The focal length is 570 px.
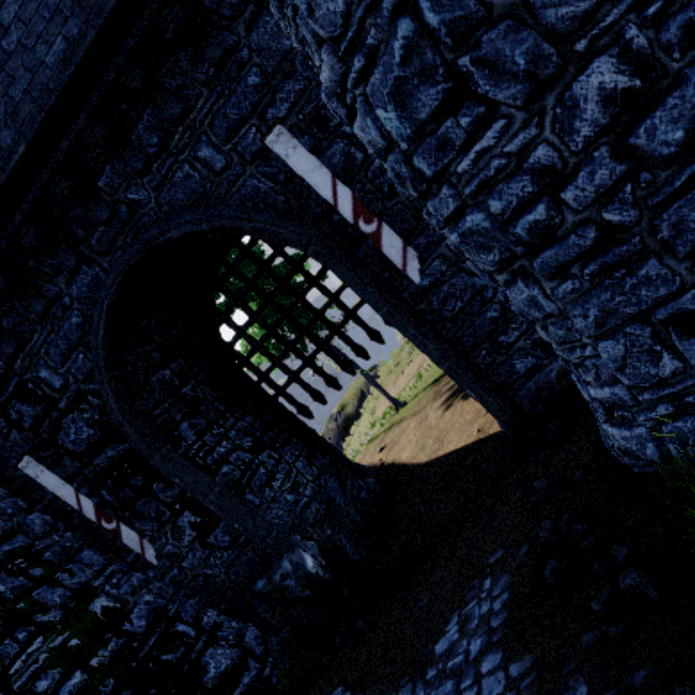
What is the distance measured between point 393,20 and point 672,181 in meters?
2.45

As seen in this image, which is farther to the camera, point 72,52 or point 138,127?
point 138,127

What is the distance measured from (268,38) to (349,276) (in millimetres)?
3486

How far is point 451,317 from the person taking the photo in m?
9.21

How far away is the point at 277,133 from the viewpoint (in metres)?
8.00

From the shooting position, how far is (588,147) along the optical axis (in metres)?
4.23

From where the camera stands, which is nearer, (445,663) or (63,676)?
(445,663)

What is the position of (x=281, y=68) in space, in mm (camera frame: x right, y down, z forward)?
(-862, -3986, 8659)

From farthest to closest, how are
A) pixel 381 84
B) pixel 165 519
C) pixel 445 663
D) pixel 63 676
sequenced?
pixel 165 519 → pixel 63 676 → pixel 445 663 → pixel 381 84

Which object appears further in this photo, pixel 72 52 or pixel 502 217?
pixel 72 52

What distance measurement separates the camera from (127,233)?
9.82 meters

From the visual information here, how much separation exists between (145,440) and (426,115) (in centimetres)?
812

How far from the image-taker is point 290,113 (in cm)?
881

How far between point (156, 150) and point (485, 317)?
5.65 m

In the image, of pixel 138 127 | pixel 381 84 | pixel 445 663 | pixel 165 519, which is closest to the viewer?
pixel 381 84

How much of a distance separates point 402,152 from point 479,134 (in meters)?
0.85

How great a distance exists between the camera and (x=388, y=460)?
1656 centimetres

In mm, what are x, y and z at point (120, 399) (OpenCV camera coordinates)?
(-3812, 930, 10546)

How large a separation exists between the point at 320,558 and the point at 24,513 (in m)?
5.08

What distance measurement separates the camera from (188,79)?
896cm

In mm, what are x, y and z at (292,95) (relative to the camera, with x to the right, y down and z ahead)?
(-721, -3649, 8732)

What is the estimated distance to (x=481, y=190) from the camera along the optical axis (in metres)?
4.84

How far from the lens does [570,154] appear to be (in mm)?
4286
